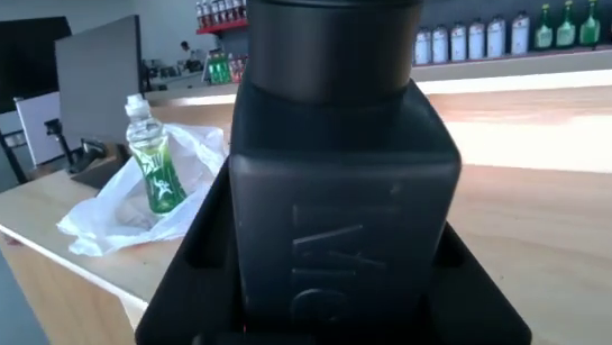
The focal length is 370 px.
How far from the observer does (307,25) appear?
0.060 metres

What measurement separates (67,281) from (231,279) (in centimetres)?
133.2

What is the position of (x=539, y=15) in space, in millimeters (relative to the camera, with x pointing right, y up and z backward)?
(1167, 788, -1912)

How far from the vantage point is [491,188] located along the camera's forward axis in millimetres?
587

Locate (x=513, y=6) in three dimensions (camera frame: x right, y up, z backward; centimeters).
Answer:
(106.6, 85.6, -195.8)

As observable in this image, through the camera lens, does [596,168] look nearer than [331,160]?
No

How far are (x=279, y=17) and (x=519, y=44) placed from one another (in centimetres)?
209.7

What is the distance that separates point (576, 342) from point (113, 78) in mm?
914

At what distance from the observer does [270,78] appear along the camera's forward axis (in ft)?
0.223

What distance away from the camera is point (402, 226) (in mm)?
63

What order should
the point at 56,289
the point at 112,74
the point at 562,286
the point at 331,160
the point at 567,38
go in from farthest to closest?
the point at 567,38, the point at 56,289, the point at 112,74, the point at 562,286, the point at 331,160

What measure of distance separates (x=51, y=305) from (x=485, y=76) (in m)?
1.300

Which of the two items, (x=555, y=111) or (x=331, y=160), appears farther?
(x=555, y=111)

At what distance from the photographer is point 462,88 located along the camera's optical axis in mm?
527

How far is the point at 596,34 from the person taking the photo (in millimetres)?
1663

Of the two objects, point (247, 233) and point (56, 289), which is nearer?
point (247, 233)

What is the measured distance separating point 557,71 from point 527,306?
28.9 cm

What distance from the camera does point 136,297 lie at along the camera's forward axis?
0.478m

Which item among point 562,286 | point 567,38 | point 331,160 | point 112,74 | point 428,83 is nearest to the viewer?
point 331,160

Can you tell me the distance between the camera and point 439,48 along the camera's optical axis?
79.70 inches

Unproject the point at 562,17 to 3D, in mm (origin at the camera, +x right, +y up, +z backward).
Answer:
(1206, 734, -1811)

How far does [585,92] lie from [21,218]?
110.5 centimetres

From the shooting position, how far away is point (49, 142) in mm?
1309
